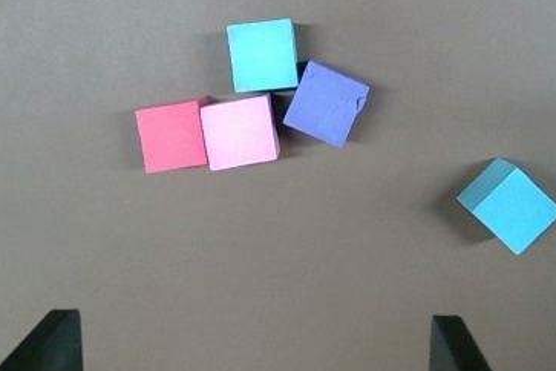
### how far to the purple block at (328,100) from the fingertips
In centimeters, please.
39.0 cm.

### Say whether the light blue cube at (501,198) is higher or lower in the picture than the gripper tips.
Higher.

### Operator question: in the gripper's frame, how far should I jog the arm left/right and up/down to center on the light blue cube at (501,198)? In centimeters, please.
Right 20.1 cm; down 4.2 cm.

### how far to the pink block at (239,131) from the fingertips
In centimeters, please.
39.1 cm.

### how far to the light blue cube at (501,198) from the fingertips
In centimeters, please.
43.3 cm.

